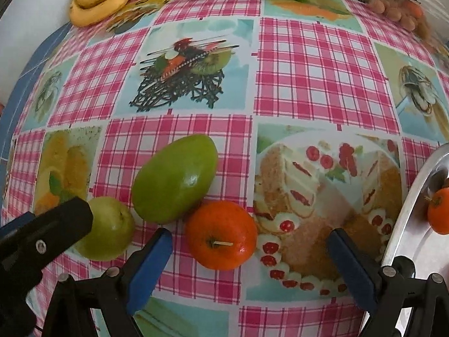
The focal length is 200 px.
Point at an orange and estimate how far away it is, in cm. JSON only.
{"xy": [222, 235], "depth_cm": 8.7}
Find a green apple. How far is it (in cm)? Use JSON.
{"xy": [105, 229], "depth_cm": 8.5}
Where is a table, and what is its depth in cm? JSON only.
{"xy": [314, 82], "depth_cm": 13.6}
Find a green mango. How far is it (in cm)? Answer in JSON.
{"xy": [174, 179], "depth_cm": 9.0}
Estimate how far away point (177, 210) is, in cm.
9.3
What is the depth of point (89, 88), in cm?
14.3
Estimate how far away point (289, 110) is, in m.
0.130
